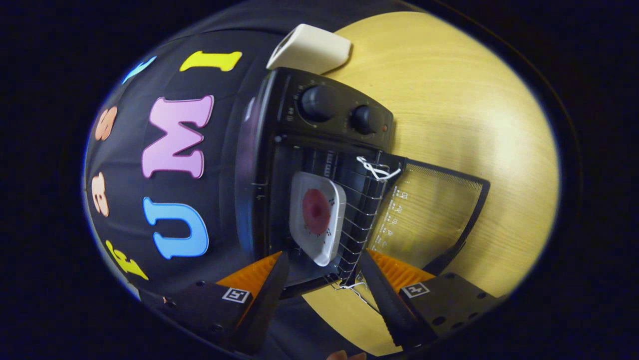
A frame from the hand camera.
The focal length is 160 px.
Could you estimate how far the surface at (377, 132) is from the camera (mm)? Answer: 169
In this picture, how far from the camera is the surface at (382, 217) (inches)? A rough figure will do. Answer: 10
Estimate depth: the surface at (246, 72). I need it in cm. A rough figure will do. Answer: 47
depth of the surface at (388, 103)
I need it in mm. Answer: 227
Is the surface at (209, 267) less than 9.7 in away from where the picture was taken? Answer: no
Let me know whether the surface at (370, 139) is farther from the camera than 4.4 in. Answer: yes
